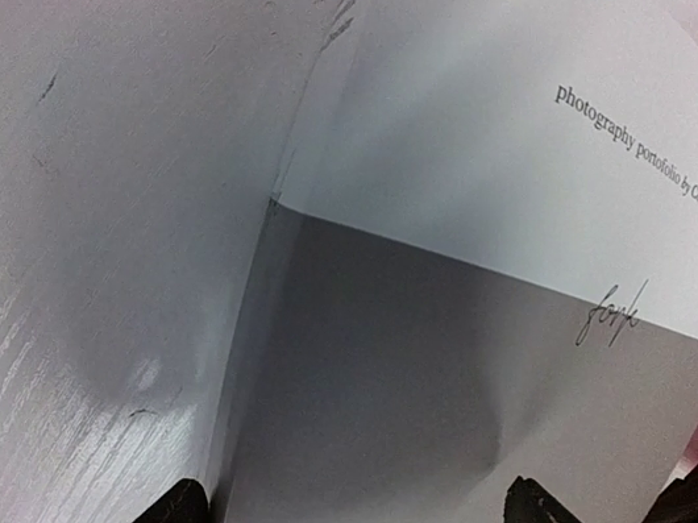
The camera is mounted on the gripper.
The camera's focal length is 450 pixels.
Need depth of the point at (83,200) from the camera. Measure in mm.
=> Roughly 93 mm.
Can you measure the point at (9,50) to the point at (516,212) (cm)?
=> Roughly 13.8 cm.
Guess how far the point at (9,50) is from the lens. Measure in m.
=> Roughly 0.076 m.
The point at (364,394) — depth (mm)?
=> Roughly 107 mm.
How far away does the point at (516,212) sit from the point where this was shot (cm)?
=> Roughly 11.8 cm.
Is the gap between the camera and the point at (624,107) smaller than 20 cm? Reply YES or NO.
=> YES.
